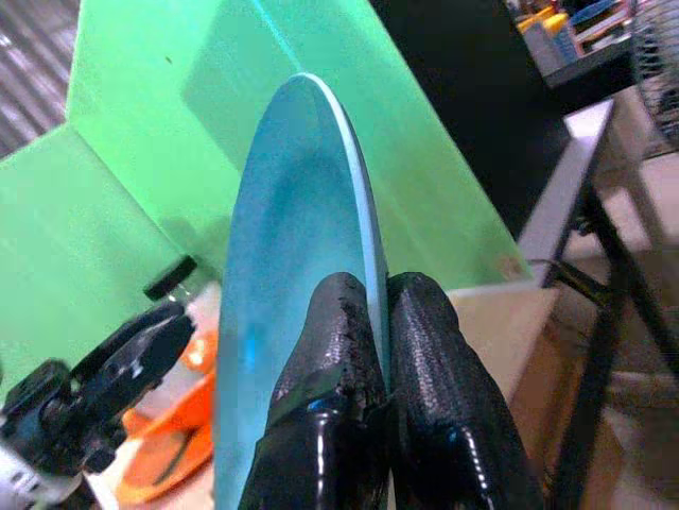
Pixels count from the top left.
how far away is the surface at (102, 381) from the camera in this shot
About 250mm

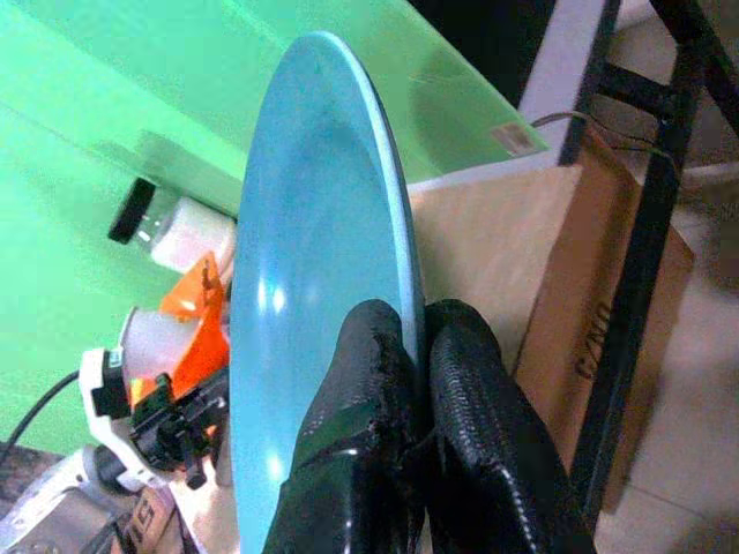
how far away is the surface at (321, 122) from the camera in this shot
About 176mm

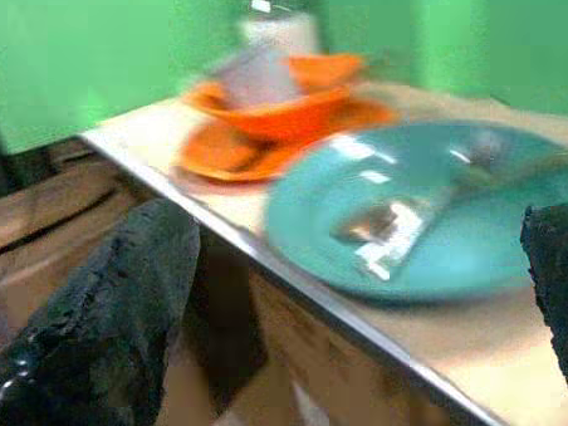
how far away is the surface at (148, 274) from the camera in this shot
About 80mm

